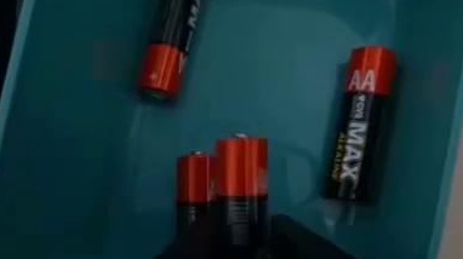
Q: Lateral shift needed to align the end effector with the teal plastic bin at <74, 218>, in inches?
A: left 2
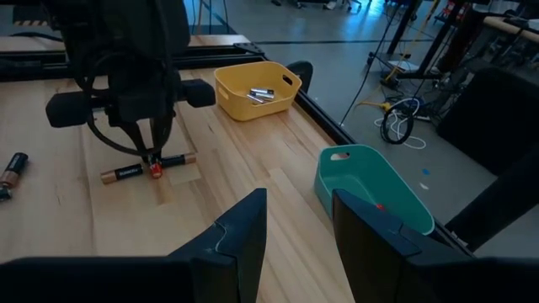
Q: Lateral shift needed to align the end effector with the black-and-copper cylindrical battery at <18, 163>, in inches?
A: left 13
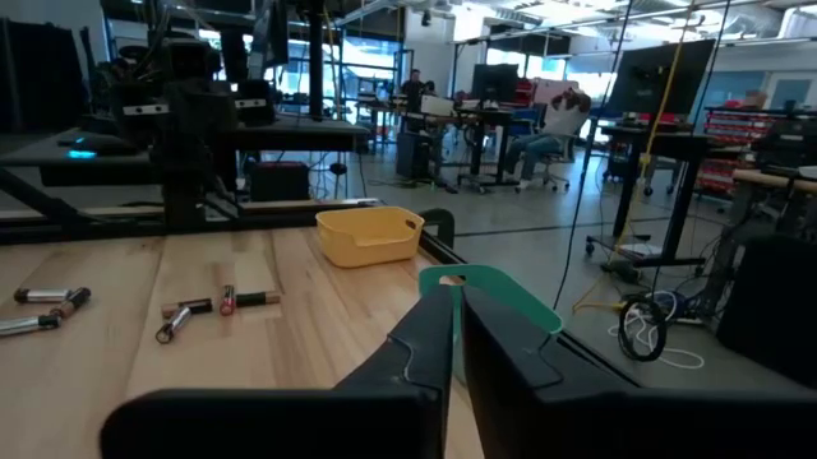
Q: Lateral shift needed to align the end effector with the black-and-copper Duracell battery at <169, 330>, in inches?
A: left 10
